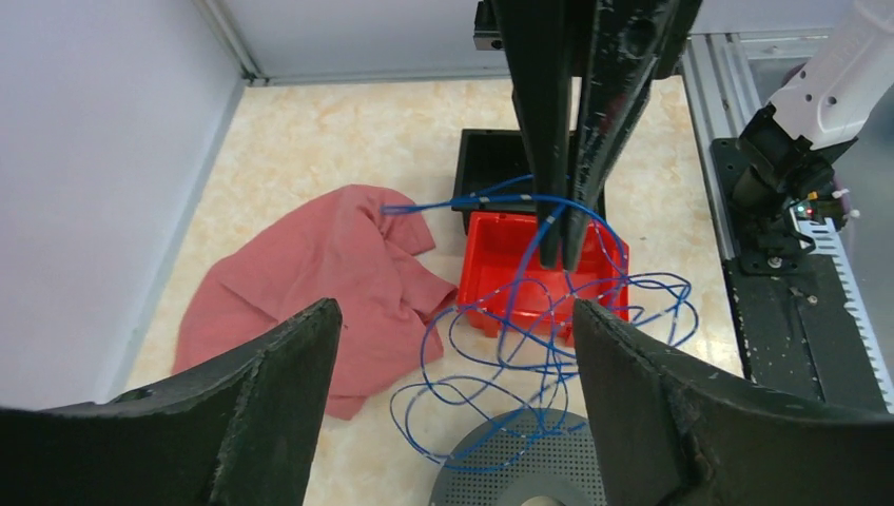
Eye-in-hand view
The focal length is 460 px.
Question: Relative to the gripper's fingertips, which is closer, the pink cloth at (x=336, y=252) or the black round perforated spool at (x=554, y=471)?
Answer: The black round perforated spool.

Question: Which direction, right or left, would a robot push the pink cloth at (x=336, y=252) to get it to the red plastic bin at (x=501, y=231)?
Answer: Right.

Question: With respect to the black round perforated spool at (x=554, y=471), does the red plastic bin at (x=501, y=231) appear down or up in the frame?
Answer: Up.

